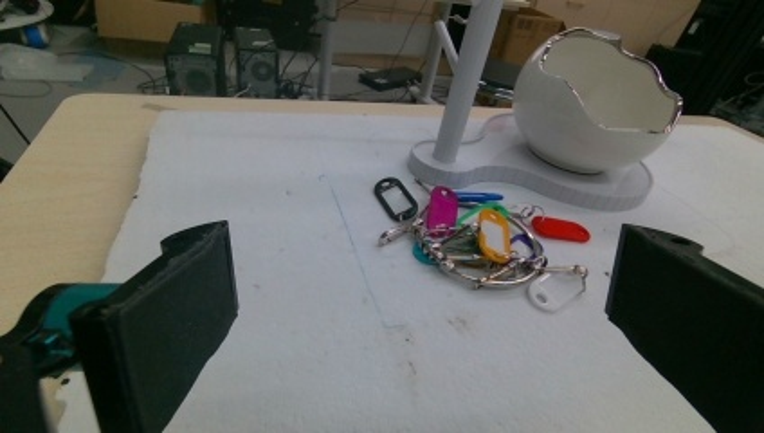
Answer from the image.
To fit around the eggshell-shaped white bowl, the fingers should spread 0.125 metres.
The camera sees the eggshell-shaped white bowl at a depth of 0.303 metres.
